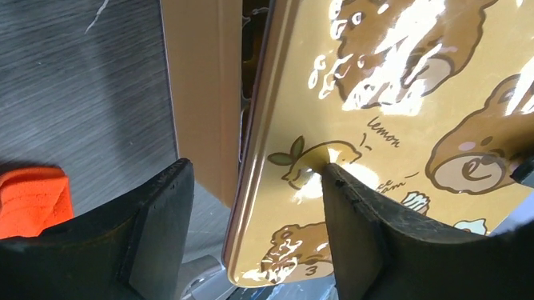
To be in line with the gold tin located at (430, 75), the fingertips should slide 2.6 in right.
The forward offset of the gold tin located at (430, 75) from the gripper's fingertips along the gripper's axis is 0.6 in.
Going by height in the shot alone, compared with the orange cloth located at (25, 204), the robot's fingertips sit higher.
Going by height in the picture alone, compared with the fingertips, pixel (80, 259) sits lower.
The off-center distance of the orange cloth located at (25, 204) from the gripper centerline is 4.1 in left.
